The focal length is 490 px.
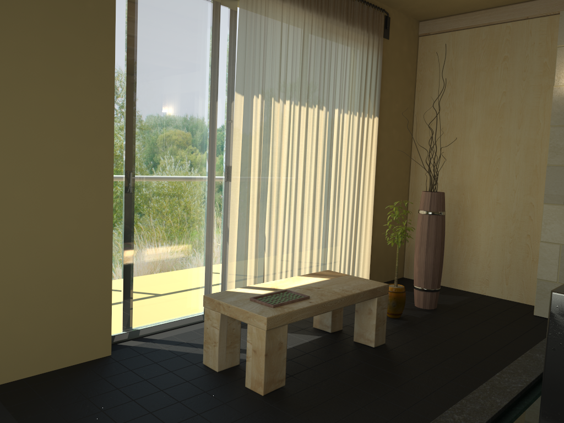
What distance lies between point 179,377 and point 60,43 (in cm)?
184

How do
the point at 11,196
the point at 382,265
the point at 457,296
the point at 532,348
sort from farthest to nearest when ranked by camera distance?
the point at 382,265 > the point at 457,296 > the point at 532,348 > the point at 11,196

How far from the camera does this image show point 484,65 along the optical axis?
14.9 feet

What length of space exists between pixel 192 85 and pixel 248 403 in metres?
2.05

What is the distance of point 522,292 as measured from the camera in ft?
14.3

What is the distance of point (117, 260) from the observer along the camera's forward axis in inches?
119

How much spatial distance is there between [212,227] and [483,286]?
271 cm

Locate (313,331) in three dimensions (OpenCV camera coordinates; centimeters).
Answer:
(22, 89, 341)

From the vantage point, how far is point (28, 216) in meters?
2.46

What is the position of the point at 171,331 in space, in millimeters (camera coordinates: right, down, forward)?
(-748, 858, 3293)

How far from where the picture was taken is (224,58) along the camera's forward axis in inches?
138

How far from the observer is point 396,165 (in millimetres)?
4917

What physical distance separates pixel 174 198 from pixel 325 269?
152 centimetres

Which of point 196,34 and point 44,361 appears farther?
point 196,34

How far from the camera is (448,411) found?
2.20m

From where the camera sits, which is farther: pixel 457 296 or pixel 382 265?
pixel 382 265

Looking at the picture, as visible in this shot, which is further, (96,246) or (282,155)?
(282,155)

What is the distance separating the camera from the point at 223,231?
143 inches

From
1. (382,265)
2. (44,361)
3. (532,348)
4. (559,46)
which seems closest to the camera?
(44,361)

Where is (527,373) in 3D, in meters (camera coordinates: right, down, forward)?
(1.33, 0.92, 2.65)

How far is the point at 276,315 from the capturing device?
8.02 ft

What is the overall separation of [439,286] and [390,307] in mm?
586

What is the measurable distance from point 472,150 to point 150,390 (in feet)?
11.8
